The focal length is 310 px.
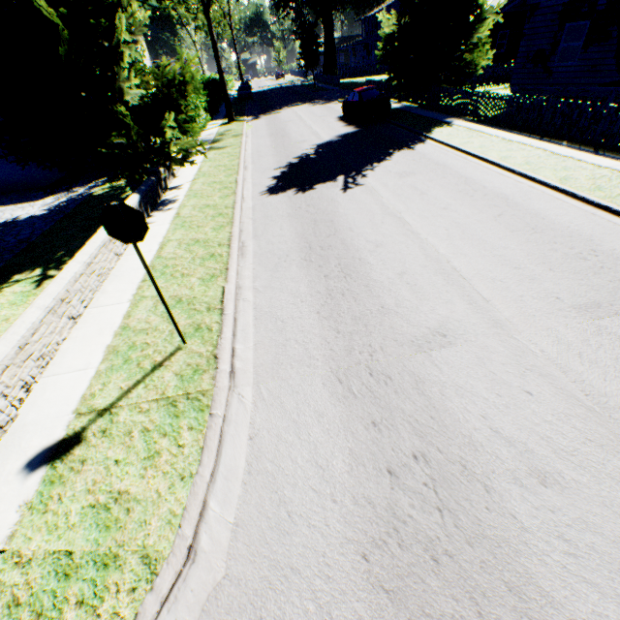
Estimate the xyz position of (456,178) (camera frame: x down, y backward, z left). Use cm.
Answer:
(-426, -1005, -476)

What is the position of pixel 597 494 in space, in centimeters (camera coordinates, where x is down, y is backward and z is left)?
(176, -295, -274)

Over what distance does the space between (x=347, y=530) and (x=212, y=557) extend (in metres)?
1.28

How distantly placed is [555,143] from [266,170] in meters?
11.1

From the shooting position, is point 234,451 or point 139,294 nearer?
point 234,451

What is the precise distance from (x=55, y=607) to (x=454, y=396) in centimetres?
447

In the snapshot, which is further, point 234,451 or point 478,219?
point 478,219

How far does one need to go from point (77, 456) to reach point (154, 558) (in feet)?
5.64

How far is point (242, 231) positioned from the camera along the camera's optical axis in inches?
342

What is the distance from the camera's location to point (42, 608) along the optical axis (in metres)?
2.67

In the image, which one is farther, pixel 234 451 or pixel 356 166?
pixel 356 166

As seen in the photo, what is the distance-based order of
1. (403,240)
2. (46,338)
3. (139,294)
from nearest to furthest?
(46,338) < (139,294) < (403,240)

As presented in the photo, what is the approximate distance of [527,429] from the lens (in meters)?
3.51

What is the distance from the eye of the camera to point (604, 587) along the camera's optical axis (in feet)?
8.09

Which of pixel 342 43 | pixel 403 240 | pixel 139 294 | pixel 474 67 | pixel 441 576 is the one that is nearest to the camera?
pixel 441 576

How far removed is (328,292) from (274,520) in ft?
12.7

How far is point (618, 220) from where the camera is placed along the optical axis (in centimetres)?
694

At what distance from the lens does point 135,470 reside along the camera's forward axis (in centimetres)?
354

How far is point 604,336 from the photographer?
174 inches

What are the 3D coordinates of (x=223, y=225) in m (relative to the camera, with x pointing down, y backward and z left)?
(-2.42, -8.85, 2.48)

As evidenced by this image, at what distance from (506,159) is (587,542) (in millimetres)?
11639

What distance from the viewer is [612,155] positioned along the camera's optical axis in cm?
989

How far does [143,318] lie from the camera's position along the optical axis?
579cm
